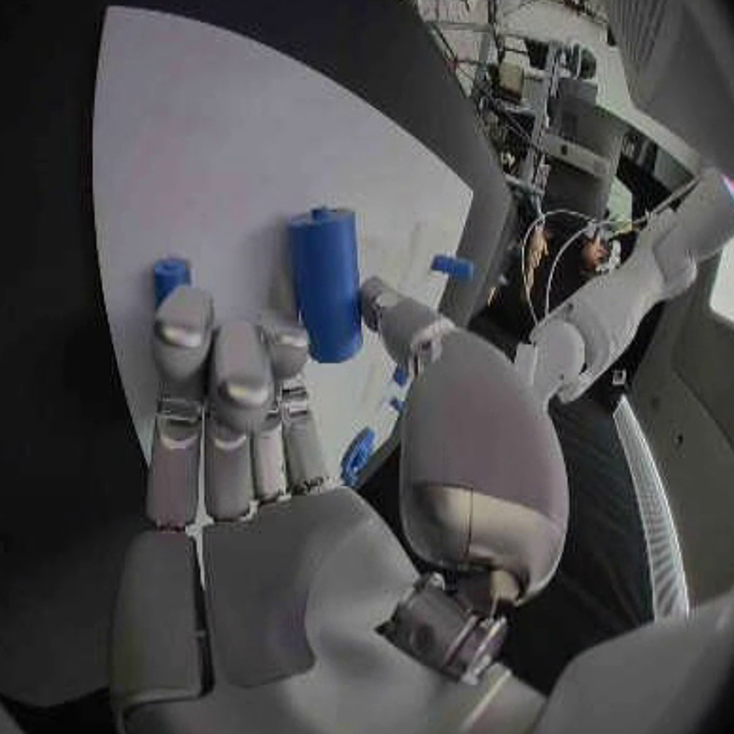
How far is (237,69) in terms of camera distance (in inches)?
2.34

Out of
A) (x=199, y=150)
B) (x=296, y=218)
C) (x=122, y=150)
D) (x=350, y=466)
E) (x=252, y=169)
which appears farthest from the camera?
(x=350, y=466)

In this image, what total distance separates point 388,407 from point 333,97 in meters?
0.343

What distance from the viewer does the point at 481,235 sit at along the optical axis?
17.23 inches

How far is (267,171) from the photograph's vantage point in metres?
0.092

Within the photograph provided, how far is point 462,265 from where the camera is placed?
0.805 ft

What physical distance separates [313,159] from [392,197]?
0.079 metres

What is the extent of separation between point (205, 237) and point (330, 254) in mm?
55

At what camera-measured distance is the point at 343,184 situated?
0.129 metres

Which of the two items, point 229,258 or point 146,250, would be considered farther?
point 229,258

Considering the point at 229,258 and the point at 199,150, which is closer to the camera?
the point at 199,150

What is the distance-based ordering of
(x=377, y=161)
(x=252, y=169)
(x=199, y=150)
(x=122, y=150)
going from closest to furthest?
(x=122, y=150) → (x=199, y=150) → (x=252, y=169) → (x=377, y=161)

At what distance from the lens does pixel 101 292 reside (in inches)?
2.26

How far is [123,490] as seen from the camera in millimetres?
96

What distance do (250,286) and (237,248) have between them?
0.060 feet

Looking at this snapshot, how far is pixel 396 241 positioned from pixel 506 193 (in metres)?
0.480

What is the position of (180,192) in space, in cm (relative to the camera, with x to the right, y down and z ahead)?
(-6.7, -5.1, 6.8)

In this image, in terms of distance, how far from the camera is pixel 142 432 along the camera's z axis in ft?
0.308

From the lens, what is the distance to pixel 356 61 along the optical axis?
0.310 feet

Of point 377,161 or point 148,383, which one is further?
point 377,161

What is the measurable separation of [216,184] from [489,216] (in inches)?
19.40

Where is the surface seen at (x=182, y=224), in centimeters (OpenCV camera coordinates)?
(-6.9, -4.3, 7.4)

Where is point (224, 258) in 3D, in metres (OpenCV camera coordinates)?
(-0.062, -0.038, 0.095)
